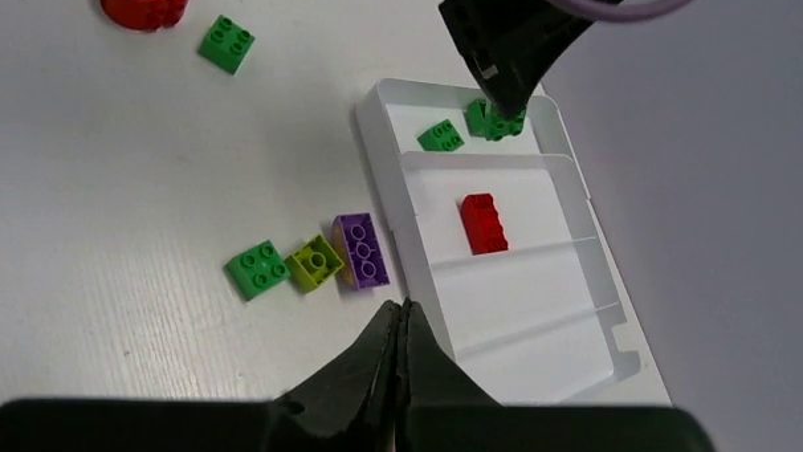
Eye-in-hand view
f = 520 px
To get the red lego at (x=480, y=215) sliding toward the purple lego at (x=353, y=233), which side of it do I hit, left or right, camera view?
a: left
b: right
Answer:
b
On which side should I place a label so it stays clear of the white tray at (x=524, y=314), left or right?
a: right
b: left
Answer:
b
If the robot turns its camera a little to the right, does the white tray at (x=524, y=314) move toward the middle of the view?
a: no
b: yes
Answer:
b
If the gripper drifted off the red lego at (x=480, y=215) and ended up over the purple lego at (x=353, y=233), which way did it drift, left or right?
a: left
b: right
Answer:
a
